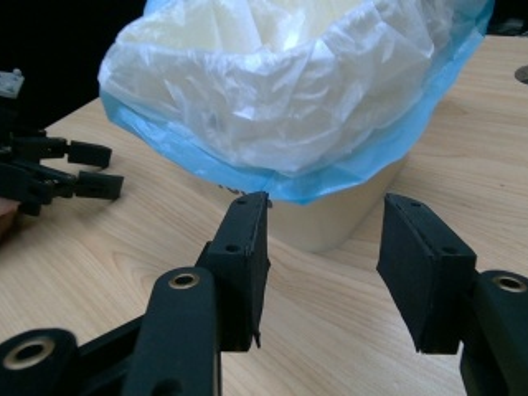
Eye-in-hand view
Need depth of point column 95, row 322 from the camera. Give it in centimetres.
26
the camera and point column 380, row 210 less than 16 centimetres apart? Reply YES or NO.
NO
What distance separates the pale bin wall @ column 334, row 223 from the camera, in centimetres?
23
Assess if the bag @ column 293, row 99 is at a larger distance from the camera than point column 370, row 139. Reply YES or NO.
NO
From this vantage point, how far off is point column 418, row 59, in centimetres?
18
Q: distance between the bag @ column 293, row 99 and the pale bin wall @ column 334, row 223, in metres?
0.11
